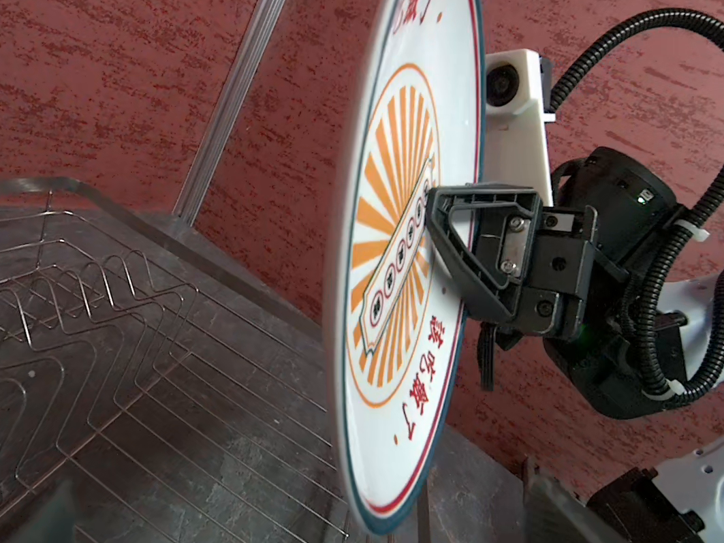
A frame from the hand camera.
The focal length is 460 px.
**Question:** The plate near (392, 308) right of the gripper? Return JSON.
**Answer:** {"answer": true}

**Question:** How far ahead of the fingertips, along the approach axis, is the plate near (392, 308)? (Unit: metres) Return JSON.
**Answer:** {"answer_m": 0.072}

